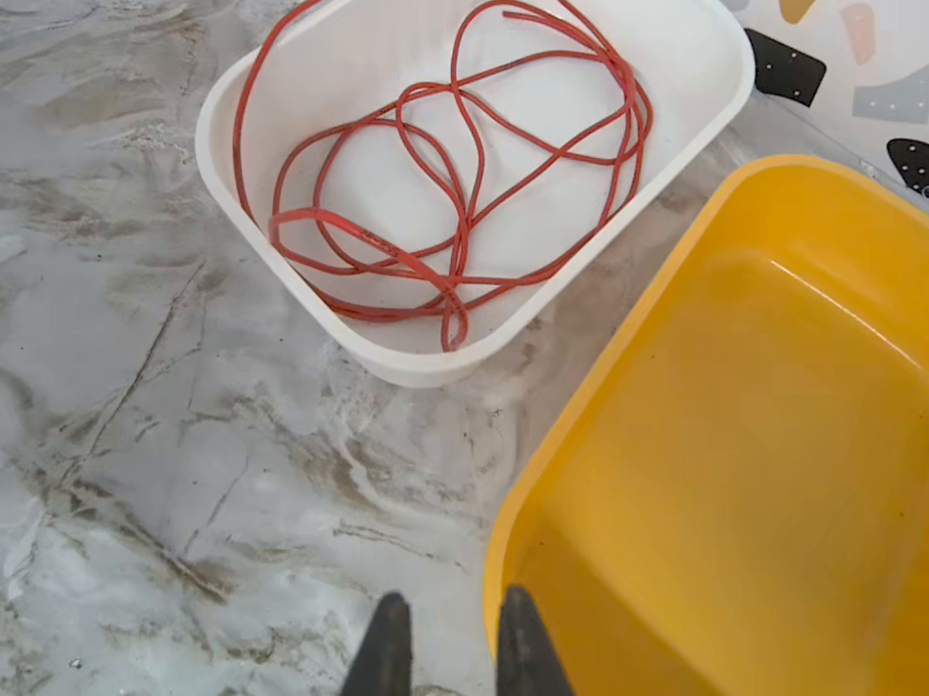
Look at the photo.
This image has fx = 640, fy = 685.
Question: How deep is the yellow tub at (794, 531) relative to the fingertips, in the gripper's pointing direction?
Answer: around 5.1 in

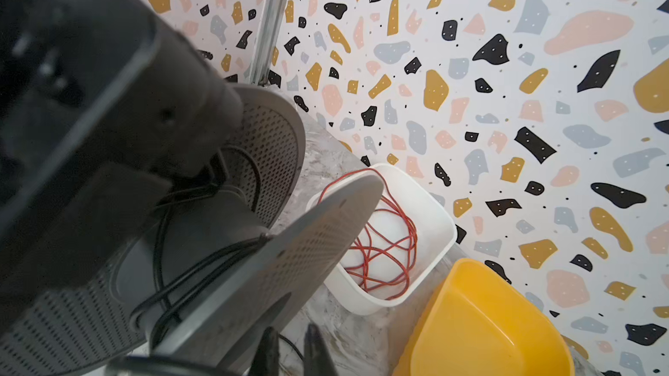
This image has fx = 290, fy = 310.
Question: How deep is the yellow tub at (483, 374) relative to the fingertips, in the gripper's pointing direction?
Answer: around 6.4 in

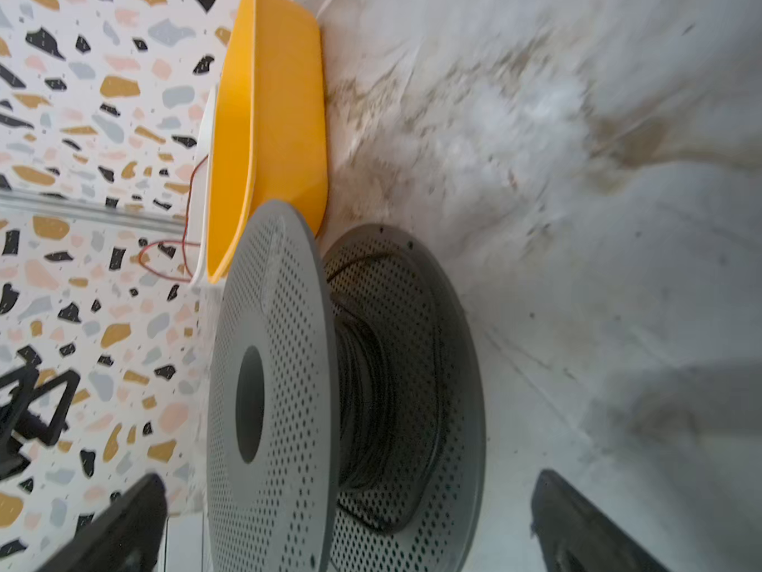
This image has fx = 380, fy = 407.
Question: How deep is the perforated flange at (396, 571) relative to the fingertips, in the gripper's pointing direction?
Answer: around 1.5 in

